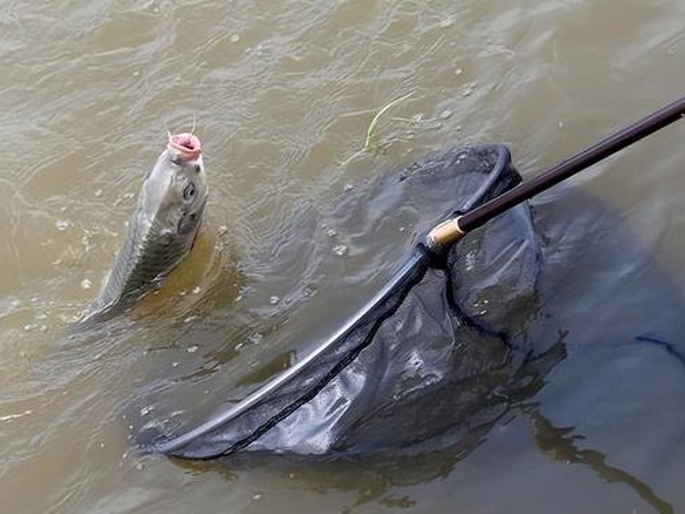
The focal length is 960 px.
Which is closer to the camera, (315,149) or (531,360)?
(531,360)

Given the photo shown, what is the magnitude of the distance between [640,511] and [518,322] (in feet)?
2.52

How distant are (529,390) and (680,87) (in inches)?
76.5

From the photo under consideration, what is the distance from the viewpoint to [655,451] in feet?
10.3

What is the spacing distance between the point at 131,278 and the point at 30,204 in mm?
1160

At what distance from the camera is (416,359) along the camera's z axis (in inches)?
126

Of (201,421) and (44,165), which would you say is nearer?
(201,421)

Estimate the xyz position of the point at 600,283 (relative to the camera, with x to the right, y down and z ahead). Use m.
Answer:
(0.98, 0.10, 3.61)

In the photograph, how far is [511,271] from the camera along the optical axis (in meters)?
3.38

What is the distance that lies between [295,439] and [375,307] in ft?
2.07

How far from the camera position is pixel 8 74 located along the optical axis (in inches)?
221

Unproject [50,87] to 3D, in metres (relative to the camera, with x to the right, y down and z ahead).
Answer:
(-1.67, -0.97, 5.51)

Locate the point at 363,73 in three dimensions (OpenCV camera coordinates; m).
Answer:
(0.11, -0.99, 5.17)

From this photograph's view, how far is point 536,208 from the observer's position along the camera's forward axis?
3870mm

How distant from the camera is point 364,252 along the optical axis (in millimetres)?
4034

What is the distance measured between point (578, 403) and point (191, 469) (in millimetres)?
1387

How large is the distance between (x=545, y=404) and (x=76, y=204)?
2693 mm

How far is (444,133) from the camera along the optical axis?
15.3 feet

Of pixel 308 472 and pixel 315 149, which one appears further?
pixel 315 149

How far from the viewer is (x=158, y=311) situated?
13.9ft

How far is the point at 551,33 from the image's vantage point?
5.02m
